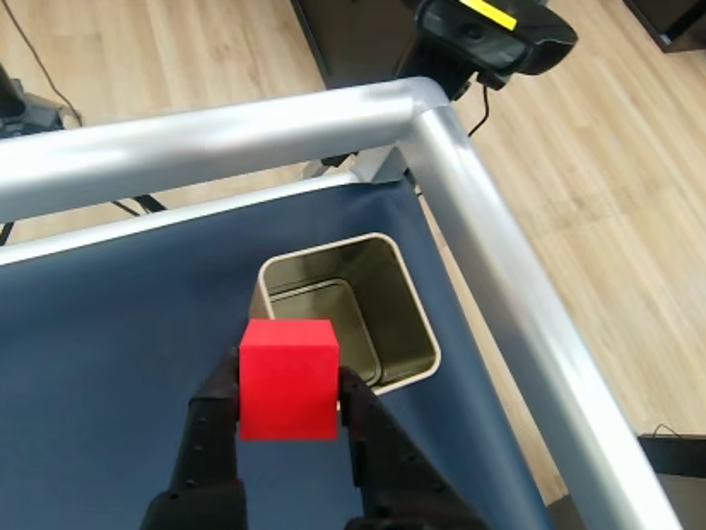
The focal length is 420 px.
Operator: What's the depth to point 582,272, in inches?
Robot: 47.6 in
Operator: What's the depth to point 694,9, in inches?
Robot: 62.0 in
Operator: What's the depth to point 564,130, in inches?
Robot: 54.1 in
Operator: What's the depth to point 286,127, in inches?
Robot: 8.4 in
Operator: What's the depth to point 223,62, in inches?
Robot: 39.1 in
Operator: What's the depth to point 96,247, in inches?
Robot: 10.5 in
